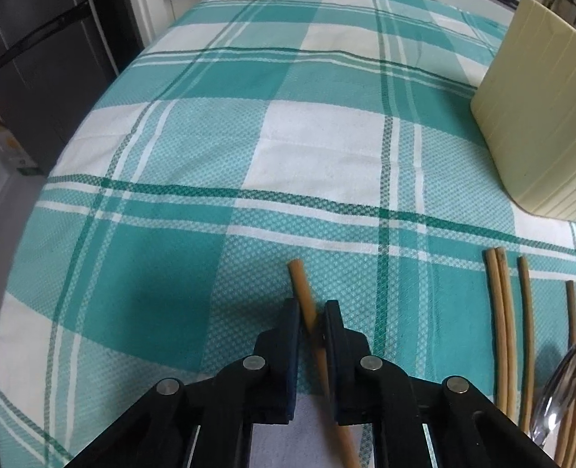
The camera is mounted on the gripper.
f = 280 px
Input: Guess how far the single wooden chopstick at (304, 291) is from the lens. Use cm.
Output: It's roughly 12.5 centimetres from the lens.
Input: Is the separation between the spot at pixel (526, 345) and the camera under 5 centimetres? Return a boolean.
Output: false
Input: Estimate how far from the lens the spot at pixel (265, 197) is. Use cm.
Output: Roughly 15.0 centimetres from the viewpoint.
Input: Can you measure the spot at pixel (91, 260) to the single wooden chopstick at (304, 291) (cm)?
Output: 12.4 centimetres
Input: What's the z-distance of the spot at pixel (528, 333) from the camera (cm)?
Output: The depth is 10.9 centimetres.
Input: Identify the one closer to the camera: the spot at pixel (476, 405) or the spot at pixel (441, 116).
Output: The nearer one is the spot at pixel (476, 405).
Input: distance from the spot at pixel (528, 333) to the spot at pixel (476, 405) (cm)?
Output: Around 10.5 centimetres.
Input: Find the distance between the spot at pixel (91, 260) and the camera. Use cm.
Output: Approximately 13.5 centimetres.
